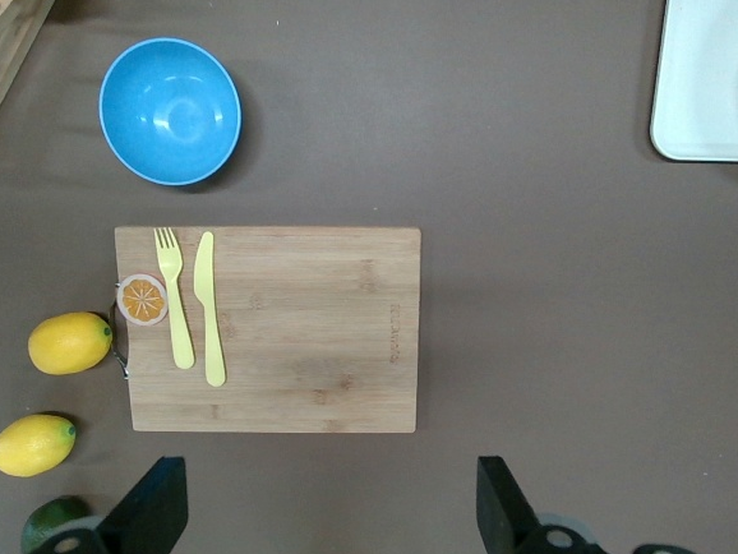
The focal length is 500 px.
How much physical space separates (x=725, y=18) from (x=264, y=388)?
0.624 meters

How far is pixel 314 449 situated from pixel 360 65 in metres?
0.434

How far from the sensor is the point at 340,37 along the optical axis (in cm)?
50.6

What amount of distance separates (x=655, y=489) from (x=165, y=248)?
64.1cm

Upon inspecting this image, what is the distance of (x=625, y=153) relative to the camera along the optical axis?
1.740 ft

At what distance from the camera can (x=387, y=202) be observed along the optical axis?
536mm

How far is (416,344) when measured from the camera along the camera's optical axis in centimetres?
55.3

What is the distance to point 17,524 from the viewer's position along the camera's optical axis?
59.8 centimetres

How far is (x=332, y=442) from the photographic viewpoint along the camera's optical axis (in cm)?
58.3

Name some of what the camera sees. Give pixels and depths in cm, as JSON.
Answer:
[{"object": "cutting board", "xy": [298, 332], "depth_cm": 54.9}]

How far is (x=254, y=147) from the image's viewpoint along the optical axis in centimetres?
52.4

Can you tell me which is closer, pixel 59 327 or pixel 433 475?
pixel 59 327

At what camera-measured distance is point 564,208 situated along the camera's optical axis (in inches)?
21.24

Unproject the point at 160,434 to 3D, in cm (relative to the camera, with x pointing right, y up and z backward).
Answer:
(-24.7, -18.7, -57.9)

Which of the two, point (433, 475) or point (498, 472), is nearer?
point (498, 472)

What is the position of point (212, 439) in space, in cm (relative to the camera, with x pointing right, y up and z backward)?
(-18.5, -19.3, -58.1)

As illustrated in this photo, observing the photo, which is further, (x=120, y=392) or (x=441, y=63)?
(x=120, y=392)

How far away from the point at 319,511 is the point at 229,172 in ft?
1.357
